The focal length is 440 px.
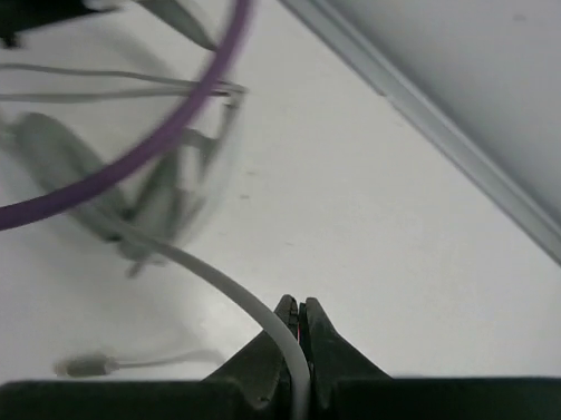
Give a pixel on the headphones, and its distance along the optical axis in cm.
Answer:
(65,154), 43.0 cm

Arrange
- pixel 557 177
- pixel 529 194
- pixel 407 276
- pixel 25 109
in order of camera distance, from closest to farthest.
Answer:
pixel 25 109, pixel 407 276, pixel 557 177, pixel 529 194

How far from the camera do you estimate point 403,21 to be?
529 millimetres

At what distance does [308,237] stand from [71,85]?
28.4 centimetres

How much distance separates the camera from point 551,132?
509 mm

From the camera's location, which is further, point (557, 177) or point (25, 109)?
point (557, 177)

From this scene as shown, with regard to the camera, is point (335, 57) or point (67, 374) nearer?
point (67, 374)

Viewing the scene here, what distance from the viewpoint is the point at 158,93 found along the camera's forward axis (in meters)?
0.468

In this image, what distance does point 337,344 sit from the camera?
95 millimetres

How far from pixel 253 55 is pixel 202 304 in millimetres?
280

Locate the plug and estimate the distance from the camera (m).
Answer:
(86, 362), 0.411 m

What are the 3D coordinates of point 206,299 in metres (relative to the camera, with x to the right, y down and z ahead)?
(-0.075, 0.091, 0.448)

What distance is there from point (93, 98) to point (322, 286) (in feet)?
1.003

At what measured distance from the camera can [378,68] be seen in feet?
1.846

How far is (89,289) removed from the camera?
1.385ft

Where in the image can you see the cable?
(219, 282)

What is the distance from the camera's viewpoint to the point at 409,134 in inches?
21.26

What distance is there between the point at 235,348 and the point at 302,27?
0.371 m

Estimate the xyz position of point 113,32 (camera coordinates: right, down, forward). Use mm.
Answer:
(-171, -181, 466)

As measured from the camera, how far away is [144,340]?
0.427 m
